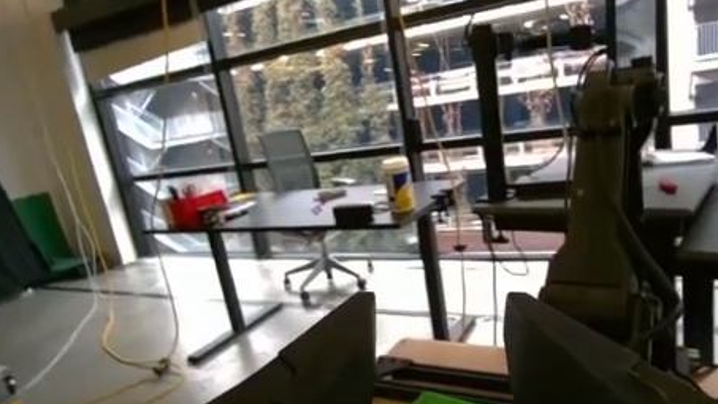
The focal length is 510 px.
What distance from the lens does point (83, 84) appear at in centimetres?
465.8

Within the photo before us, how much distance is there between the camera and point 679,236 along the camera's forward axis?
0.91 m

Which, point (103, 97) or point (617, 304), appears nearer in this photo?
point (617, 304)

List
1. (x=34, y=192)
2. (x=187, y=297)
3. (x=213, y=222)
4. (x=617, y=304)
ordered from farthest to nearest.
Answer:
(x=34, y=192) → (x=187, y=297) → (x=213, y=222) → (x=617, y=304)

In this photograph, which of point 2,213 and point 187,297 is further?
point 2,213

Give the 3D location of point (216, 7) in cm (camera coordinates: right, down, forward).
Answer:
(-102.7, -140.9, 384.9)

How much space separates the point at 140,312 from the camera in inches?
147.08

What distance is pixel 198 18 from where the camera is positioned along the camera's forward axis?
3.94 m

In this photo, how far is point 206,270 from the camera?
4.30 m

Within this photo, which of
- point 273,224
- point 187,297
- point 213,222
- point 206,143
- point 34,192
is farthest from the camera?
point 34,192

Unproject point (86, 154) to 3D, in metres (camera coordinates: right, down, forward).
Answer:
(-2.386, -0.412, 4.664)

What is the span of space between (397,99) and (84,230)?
324.1 cm

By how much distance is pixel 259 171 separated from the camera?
416.8 cm

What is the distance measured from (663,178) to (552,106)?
6.819 ft

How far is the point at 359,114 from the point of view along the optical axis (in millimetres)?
3628

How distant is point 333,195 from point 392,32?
4.219ft

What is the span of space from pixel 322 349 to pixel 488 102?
1.16 meters

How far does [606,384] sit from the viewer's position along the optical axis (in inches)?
2.51

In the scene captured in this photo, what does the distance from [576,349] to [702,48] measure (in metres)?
3.19

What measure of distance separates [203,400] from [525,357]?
2639 mm

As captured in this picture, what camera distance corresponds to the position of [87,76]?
4.66m

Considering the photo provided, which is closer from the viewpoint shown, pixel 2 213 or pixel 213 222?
pixel 213 222

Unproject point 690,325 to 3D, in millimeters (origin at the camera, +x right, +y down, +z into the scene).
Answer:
(691, 257, 1010)
